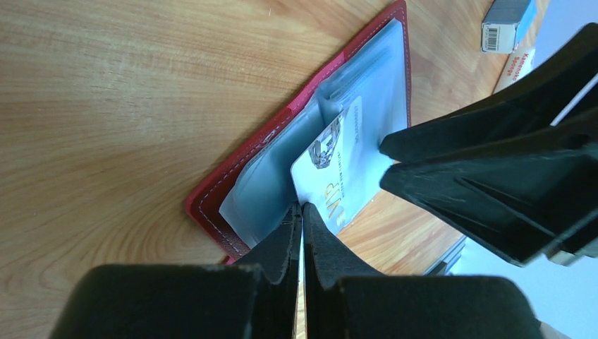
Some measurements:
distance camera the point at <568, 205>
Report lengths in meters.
0.133 meters from the camera.

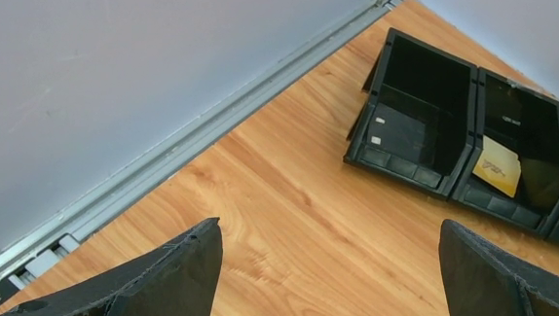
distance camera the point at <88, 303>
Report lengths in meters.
0.076 meters from the camera.

